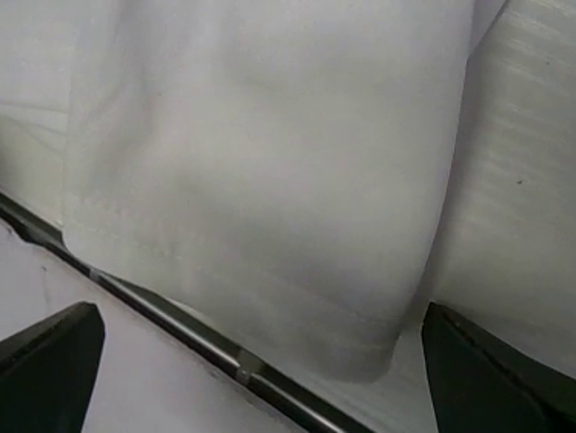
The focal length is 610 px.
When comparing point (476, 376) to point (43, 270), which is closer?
point (476, 376)

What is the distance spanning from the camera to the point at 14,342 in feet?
0.367

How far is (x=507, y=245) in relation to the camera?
129 mm

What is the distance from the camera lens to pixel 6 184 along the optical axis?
0.709 ft

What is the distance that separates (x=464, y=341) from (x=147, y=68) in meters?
0.105

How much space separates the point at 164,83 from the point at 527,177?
93mm

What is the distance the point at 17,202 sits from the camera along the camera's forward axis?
0.712 feet

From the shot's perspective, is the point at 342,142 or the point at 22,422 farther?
the point at 342,142

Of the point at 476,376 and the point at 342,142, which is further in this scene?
the point at 342,142

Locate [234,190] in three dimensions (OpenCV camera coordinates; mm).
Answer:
(-14, -7, 160)

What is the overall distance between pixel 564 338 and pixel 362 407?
0.061 meters

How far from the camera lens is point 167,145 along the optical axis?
0.164 m

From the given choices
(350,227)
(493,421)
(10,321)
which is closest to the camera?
(493,421)

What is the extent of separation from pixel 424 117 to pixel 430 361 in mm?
59

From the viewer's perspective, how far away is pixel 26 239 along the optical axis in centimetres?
21.9

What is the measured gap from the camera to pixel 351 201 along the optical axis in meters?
0.144

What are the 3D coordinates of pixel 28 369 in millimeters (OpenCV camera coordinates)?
(-47, 27, 106)

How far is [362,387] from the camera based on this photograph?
0.164 m

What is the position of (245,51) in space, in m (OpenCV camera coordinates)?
(-0.010, -0.039, 0.145)

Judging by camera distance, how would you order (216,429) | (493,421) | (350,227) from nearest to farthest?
(493,421) < (350,227) < (216,429)

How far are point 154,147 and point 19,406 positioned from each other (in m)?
0.082

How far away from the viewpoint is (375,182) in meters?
0.139
